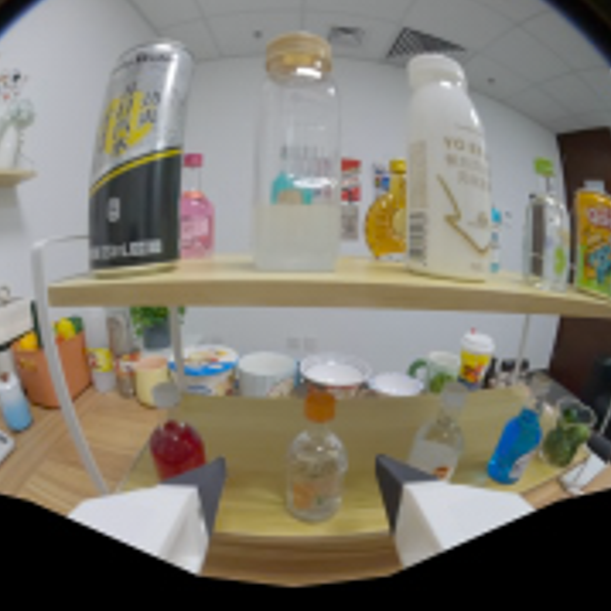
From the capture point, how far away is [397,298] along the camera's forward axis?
12.2 centimetres

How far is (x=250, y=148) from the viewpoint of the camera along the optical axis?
1783 millimetres

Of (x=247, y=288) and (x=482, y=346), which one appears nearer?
(x=247, y=288)

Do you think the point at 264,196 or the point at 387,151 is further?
the point at 387,151

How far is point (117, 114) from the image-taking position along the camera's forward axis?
10.4 centimetres

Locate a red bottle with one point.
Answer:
(172, 445)

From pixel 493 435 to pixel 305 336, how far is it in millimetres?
1834

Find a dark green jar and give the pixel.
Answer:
(564, 435)

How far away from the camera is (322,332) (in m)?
2.078

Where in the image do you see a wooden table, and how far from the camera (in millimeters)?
[117,428], 463 millimeters

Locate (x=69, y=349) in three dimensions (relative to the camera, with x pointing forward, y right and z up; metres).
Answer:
(0.507, -0.525, -0.093)

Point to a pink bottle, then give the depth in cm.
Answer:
(196, 216), 23.3 cm

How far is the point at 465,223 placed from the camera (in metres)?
0.133

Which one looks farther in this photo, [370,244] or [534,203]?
[370,244]

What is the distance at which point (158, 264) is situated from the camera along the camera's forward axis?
0.451 ft

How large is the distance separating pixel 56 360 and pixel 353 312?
199.5 cm

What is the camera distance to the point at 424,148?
0.137 meters

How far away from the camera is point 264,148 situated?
0.130 metres

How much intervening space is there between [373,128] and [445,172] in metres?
2.068

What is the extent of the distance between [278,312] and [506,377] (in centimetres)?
157.6

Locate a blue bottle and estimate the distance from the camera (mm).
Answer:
[513,442], 179 mm

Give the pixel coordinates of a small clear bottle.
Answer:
(315,469)

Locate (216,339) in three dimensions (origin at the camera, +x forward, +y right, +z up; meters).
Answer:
(2.048, -0.630, -0.240)
